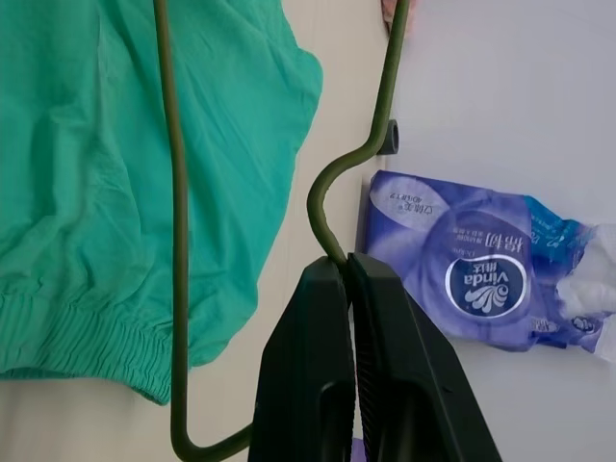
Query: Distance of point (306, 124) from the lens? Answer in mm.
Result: I'd estimate 364 millimeters.
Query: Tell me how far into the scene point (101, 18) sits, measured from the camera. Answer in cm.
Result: The camera is 16.9 centimeters from point (101, 18).
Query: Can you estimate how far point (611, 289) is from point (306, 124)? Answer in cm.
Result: It comes to 53.0 centimeters.
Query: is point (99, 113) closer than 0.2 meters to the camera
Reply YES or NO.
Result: YES.
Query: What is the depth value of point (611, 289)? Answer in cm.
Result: 55.7 centimeters from the camera.
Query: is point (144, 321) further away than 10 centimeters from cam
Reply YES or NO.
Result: YES.
